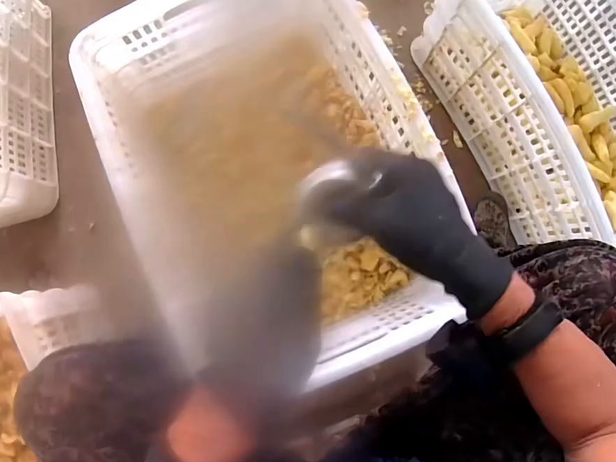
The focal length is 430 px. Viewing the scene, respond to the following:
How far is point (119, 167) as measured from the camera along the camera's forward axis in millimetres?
459

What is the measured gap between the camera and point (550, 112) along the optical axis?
0.48m

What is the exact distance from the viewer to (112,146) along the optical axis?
0.46 metres

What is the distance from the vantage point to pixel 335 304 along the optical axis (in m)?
0.35

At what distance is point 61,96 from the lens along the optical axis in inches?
28.86

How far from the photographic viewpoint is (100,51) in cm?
50.4

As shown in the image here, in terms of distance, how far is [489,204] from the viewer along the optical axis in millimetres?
696

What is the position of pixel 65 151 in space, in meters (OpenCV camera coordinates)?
(-0.458, -0.165, 0.727)

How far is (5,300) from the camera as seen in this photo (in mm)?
441

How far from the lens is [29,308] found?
50.1 cm
